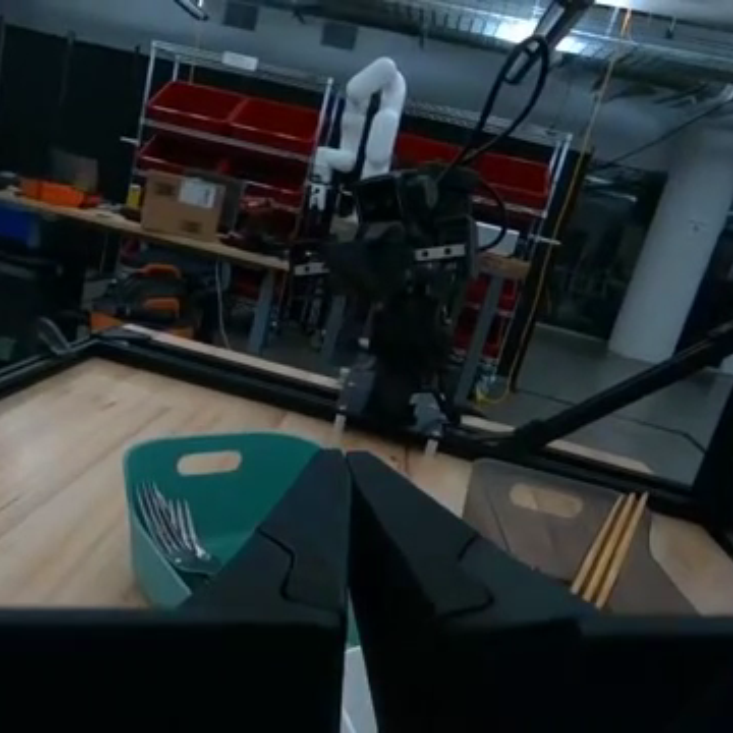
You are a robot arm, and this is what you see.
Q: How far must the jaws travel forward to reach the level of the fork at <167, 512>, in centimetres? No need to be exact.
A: 28 centimetres
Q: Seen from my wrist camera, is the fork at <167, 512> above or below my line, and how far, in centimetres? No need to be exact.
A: down 18 centimetres
